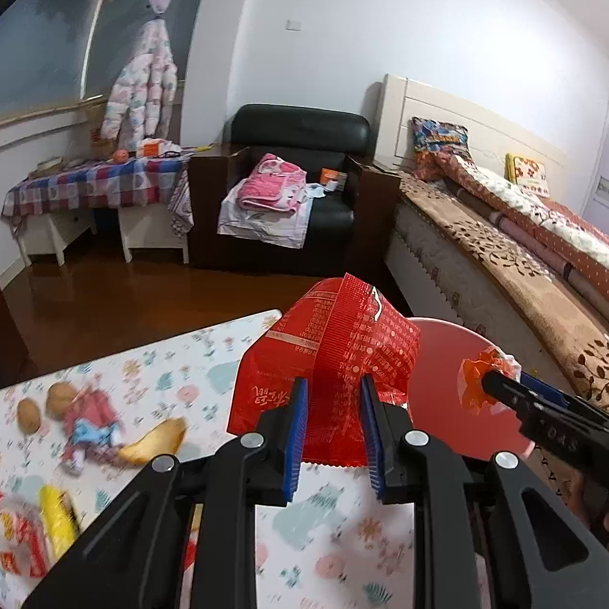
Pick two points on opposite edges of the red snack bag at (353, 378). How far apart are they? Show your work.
Real size ≈ 7.5 cm
Endpoints: (257, 340), (406, 399)
Size in the image = √((406 - 257)² + (399 - 340)²) = 160 px
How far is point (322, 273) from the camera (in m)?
1.38
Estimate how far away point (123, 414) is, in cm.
22.4
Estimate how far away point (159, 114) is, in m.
1.11
